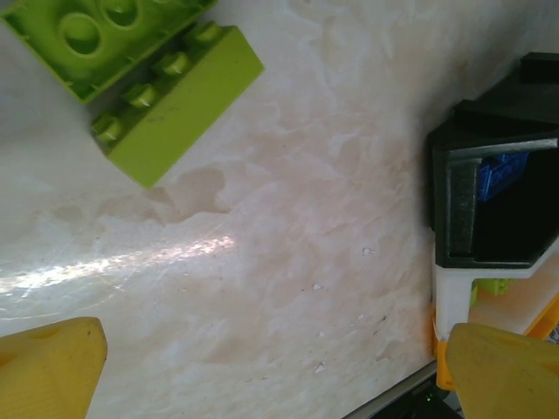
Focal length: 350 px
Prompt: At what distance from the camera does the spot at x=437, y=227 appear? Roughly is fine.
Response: 27 centimetres or so.

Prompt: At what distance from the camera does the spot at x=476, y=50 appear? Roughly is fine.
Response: 25 centimetres or so.

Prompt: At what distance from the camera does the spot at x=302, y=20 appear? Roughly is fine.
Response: 17 centimetres or so.

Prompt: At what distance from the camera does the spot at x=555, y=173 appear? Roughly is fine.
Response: 32 centimetres or so.

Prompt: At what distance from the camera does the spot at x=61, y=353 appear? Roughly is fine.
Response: 8 centimetres or so.

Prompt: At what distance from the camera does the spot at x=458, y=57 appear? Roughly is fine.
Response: 24 centimetres or so.

